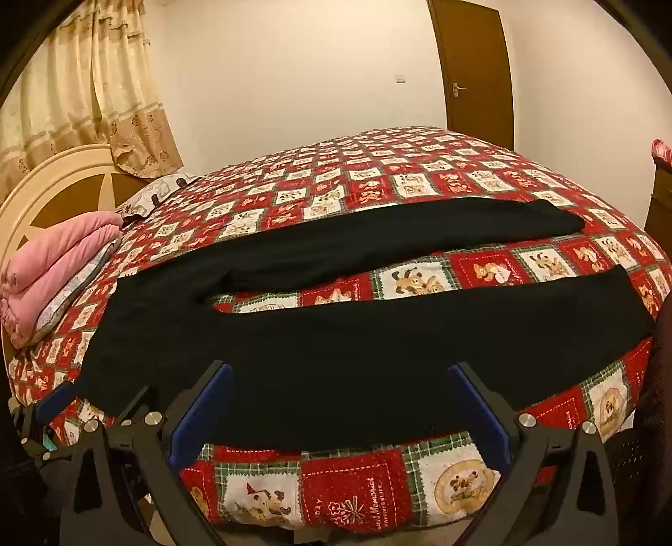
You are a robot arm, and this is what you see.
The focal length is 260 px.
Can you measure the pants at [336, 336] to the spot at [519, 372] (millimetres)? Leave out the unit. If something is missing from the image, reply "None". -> 171
